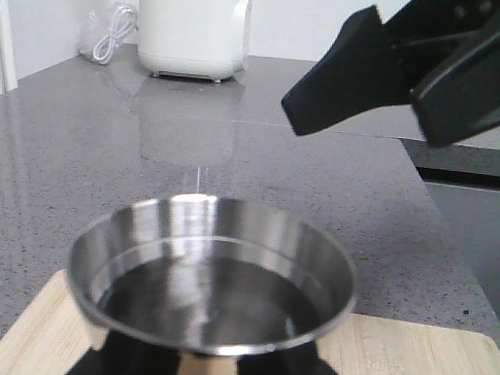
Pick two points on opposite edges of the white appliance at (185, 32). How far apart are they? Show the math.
Physical size ≈ 20.3 cm
Opposite edges: (139, 32), (247, 32)
Size in pixels = 247 - 139 = 108 px
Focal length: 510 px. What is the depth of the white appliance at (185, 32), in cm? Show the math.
Distance = focal length × physical size / size in pixels = 510 × 20.3 / 108 = 95.9 cm
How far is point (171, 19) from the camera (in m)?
0.916
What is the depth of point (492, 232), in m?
0.767
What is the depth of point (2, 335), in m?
0.306
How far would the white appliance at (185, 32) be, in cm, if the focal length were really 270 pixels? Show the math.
Distance = focal length × physical size / size in pixels = 270 × 20.3 / 108 = 50.8 cm
